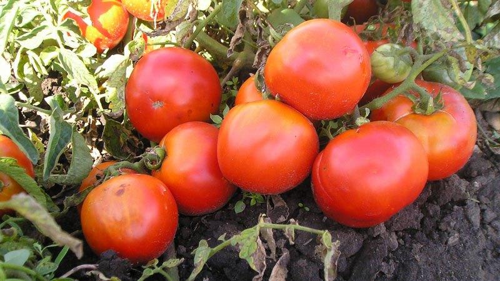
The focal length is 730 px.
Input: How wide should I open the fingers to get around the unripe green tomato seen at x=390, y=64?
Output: My estimate is 1.2 in.
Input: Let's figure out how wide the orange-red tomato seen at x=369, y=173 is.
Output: The orange-red tomato seen at x=369, y=173: about 3.1 in.
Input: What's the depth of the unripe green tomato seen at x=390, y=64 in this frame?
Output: I'd estimate 20.2 in.
